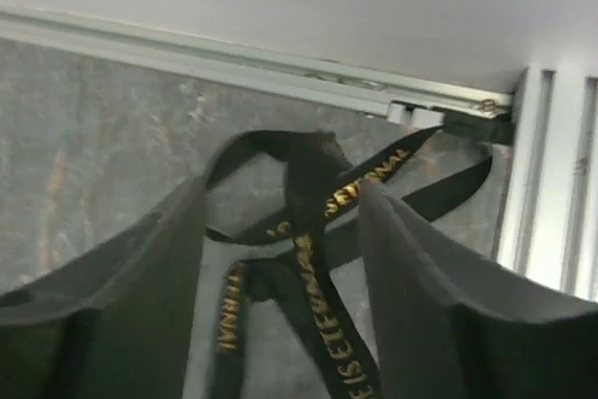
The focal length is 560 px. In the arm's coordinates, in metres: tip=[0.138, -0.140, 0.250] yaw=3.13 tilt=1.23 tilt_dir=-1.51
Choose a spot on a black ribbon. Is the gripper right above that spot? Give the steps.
Black ribbon: at (333, 344)
Going straight down, the gripper lands at: (353, 274)
Error right in the image ≈ -0.014 m
Error up in the image ≈ -0.044 m
Image right, in the arm's axes = (cos(yaw), sin(yaw)) = (cos(3.13), sin(3.13)) = (-1.000, 0.012)
Image up, in the arm's axes = (-sin(yaw), cos(yaw)) = (-0.012, -1.000)
Move = error right × image right + error up × image up = -0.014 × (-1.000, 0.012) + (-0.044) × (-0.012, -1.000) = (0.015, 0.044) m
Target = tip + move = (0.138, -0.140) + (0.015, 0.044) = (0.153, -0.096) m
Length of the move = √(0.015² + 0.044²) = 0.046 m
Lined up (within 0.02 m)? 0.046 ≥ 0.02, so no
